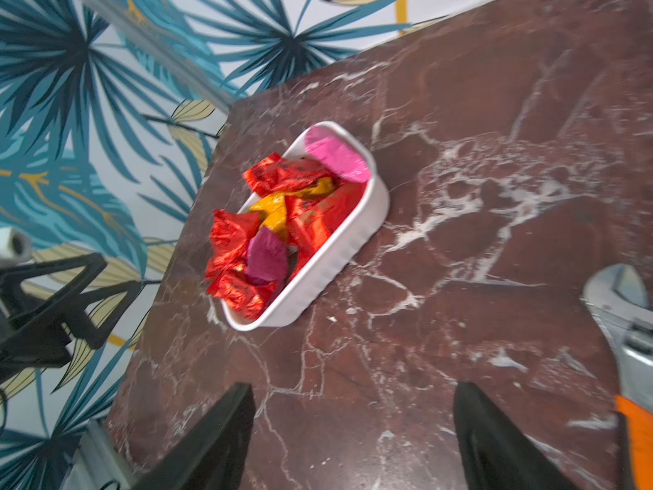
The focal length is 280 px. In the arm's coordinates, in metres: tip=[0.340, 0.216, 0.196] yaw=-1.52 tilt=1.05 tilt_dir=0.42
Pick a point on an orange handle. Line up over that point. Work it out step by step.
Orange handle: pixel (646, 444)
Spot straight below the gripper: (468, 395)
Offset right in the image ≈ 0.100 m
Offset up in the image ≈ -0.023 m
Image right, in the arm's axes = (cos(yaw), sin(yaw)) = (cos(-1.52), sin(-1.52)) = (0.051, -0.999)
Image up, in the arm's axes = (-sin(yaw), cos(yaw)) = (0.999, 0.051)
Move = offset right × image right + offset up × image up = 0.100 × (0.051, -0.999) + (-0.023) × (0.999, 0.051) = (-0.018, -0.101) m
New position = tip + move = (0.340, 0.216) + (-0.018, -0.101) = (0.322, 0.115) m
Distance to move = √((-0.018)² + (-0.101)²) = 0.103 m
Already lined up (within 0.02 m)? 0.103 ≥ 0.02, so no
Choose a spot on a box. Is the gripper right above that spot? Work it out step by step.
Box: pixel (339, 250)
Spot straight below the gripper: (468, 395)
Offset right in the image ≈ -0.102 m
Offset up in the image ≈ 0.129 m
Image right, in the arm's axes = (cos(yaw), sin(yaw)) = (cos(-1.52), sin(-1.52)) = (0.051, -0.999)
Image up, in the arm's axes = (-sin(yaw), cos(yaw)) = (0.999, 0.051)
Move = offset right × image right + offset up × image up = -0.102 × (0.051, -0.999) + 0.129 × (0.999, 0.051) = (0.124, 0.108) m
New position = tip + move = (0.340, 0.216) + (0.124, 0.108) = (0.464, 0.324) m
Distance to move = √(0.124² + 0.108²) = 0.164 m
Lined up (within 0.02 m)? 0.164 ≥ 0.02, so no
